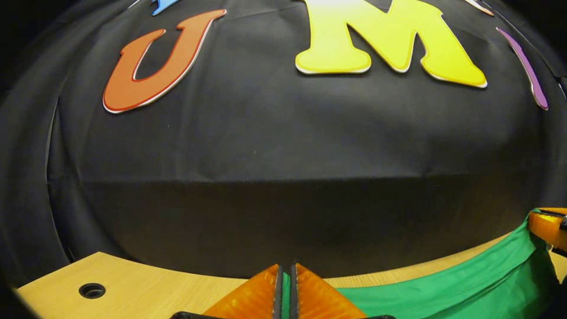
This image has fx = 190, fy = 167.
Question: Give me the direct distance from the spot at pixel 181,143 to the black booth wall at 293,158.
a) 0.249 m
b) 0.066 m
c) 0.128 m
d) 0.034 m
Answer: c) 0.128 m

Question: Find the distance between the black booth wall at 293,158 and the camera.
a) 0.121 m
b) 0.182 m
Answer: b) 0.182 m

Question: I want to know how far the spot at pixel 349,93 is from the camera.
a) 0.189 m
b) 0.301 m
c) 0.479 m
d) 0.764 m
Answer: a) 0.189 m

